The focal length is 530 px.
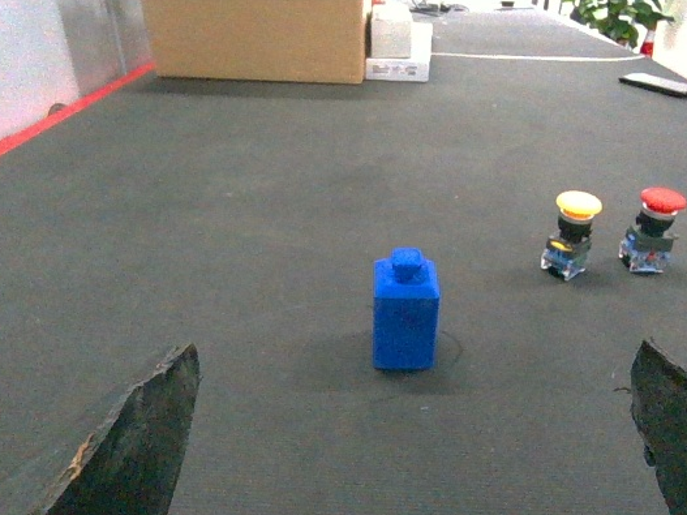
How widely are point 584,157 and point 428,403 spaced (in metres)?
0.569

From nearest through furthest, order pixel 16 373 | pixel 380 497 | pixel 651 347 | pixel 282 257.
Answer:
pixel 651 347 < pixel 380 497 < pixel 16 373 < pixel 282 257

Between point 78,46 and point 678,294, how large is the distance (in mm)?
1090

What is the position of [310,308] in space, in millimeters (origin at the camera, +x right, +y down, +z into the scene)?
(-28, 45, 466)

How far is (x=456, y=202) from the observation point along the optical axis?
2.108 feet

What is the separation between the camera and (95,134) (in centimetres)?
86.3

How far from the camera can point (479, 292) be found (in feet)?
1.571

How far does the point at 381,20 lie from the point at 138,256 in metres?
0.798

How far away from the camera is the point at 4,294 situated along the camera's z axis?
49.5 cm

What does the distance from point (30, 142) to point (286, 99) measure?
1.438ft

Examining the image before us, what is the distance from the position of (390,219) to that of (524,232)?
150 millimetres

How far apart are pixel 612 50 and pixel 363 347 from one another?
146.7 centimetres

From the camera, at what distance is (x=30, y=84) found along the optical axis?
91.1 centimetres

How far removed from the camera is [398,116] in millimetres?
938

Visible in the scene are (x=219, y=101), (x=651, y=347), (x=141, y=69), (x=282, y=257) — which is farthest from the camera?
(x=141, y=69)

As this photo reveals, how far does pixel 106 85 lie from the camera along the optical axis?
113.7 centimetres

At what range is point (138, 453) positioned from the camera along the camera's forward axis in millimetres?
80

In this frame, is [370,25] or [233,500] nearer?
[233,500]

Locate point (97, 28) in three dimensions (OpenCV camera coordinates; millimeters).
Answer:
(-504, -472, 1094)

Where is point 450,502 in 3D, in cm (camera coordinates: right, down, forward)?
(6.3, 14.5, 30.9)

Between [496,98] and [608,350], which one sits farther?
[496,98]

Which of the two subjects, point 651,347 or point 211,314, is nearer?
point 651,347

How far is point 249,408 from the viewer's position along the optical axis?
1.223 ft
